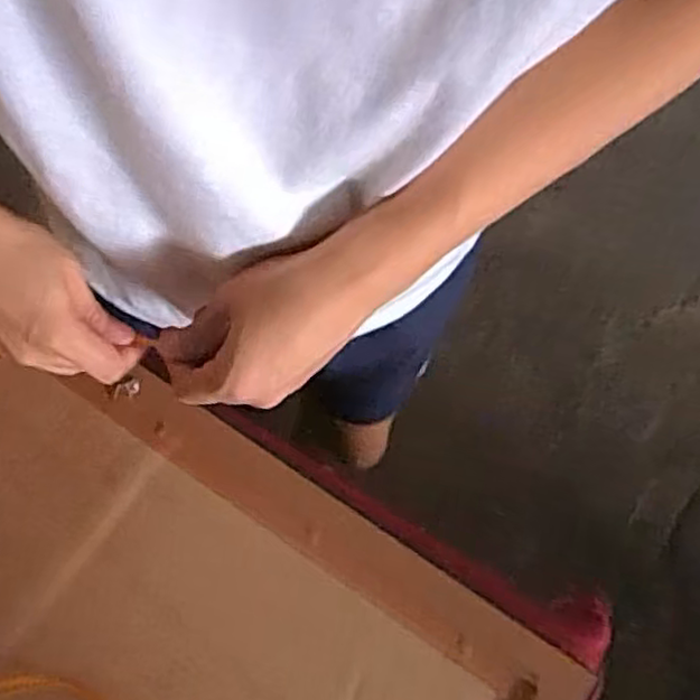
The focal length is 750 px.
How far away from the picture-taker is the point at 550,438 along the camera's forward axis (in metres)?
1.45

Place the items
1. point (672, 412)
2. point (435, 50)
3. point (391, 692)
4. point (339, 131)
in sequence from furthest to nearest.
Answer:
1. point (672, 412)
2. point (391, 692)
3. point (339, 131)
4. point (435, 50)

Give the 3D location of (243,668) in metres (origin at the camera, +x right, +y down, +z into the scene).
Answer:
(-0.074, 0.216, 0.504)

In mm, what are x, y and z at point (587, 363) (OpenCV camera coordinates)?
(419, 25, 1504)

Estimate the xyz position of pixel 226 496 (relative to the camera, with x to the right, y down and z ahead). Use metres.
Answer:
(-0.091, 0.107, 0.538)

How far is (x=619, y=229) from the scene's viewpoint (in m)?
1.63

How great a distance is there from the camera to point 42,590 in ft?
1.63

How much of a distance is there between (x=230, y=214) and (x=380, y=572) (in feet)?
0.95

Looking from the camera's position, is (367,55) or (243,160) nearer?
(367,55)

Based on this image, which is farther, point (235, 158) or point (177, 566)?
point (177, 566)

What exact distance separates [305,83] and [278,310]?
0.12m

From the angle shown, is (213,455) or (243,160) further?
(213,455)

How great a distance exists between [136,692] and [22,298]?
28.0 centimetres

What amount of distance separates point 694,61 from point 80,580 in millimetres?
469

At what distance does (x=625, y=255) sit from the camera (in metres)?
1.60

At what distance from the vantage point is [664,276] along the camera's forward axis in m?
1.60

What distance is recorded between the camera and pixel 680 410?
5.018 ft

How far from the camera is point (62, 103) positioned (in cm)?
32.1

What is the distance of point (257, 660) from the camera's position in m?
0.51

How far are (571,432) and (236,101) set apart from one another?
1.24 meters

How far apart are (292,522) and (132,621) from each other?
132 mm

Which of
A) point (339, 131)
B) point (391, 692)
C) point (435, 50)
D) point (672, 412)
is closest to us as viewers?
point (435, 50)

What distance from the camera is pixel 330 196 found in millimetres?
402
